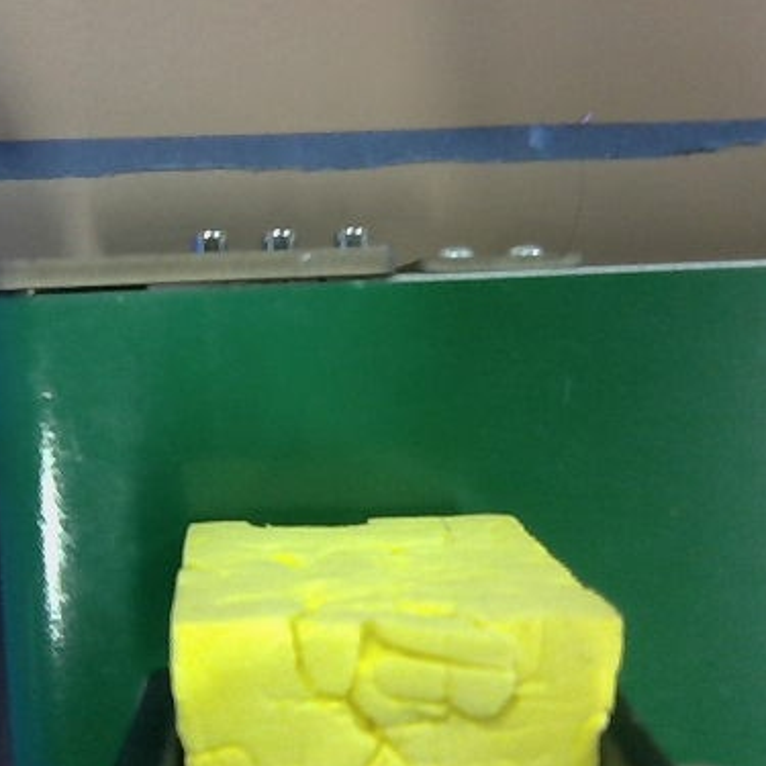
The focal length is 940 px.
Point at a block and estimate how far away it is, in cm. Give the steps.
Position in the image: (395, 685)
Edges: (172, 690), (615, 690)
Size in pixels = 615 - 172 = 443 px
Physical size ≈ 5.8 cm
Distance = focal length × physical size / size in pixels = 940 × 5.8 / 443 = 12.3 cm
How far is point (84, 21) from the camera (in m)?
0.24
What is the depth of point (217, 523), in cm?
17.1
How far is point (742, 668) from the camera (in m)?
0.19
